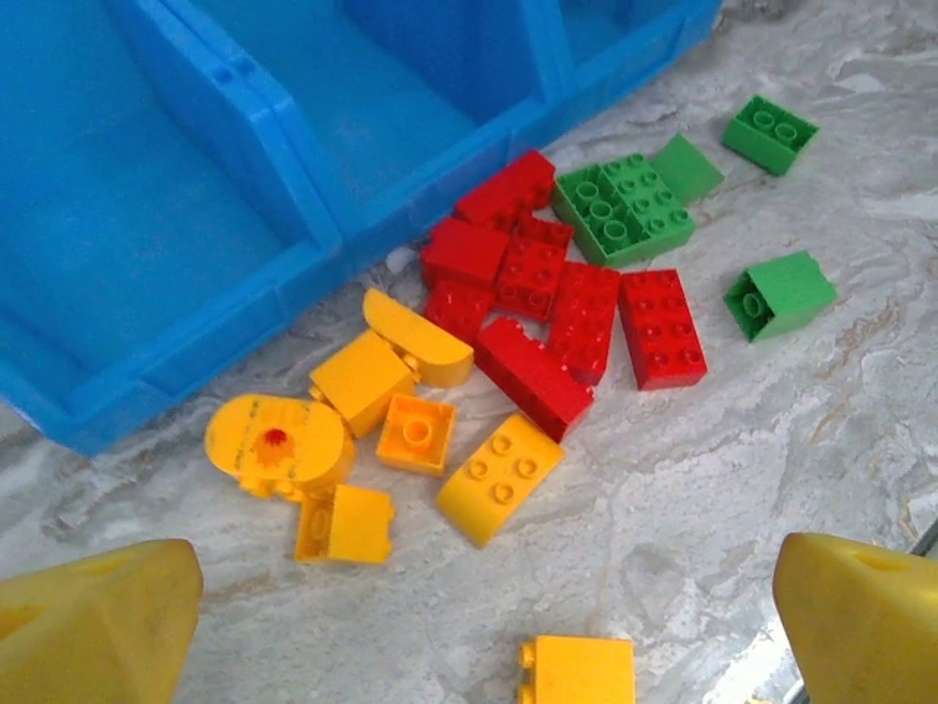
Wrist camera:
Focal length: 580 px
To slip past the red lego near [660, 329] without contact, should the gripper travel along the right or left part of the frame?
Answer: Left
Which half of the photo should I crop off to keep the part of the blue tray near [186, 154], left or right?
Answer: Right
